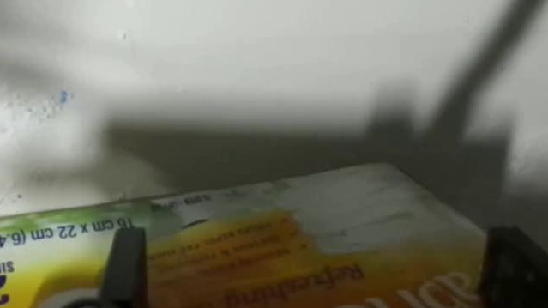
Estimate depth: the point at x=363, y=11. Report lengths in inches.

9.5 inches.

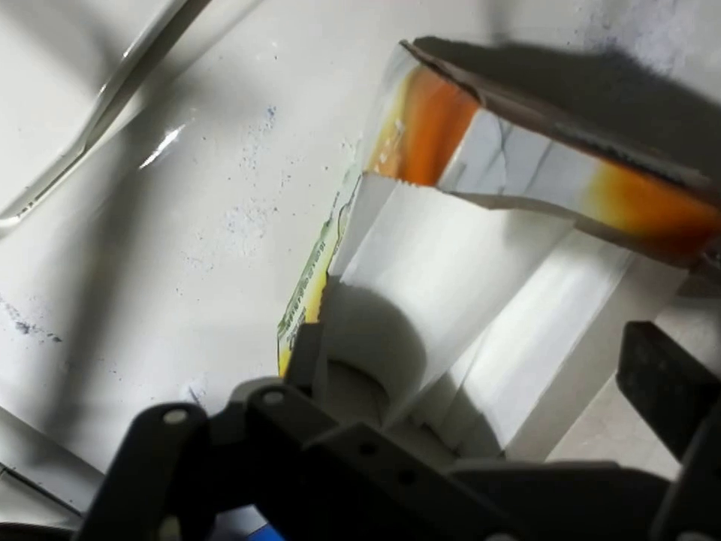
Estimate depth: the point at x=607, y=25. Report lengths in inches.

10.9 inches.

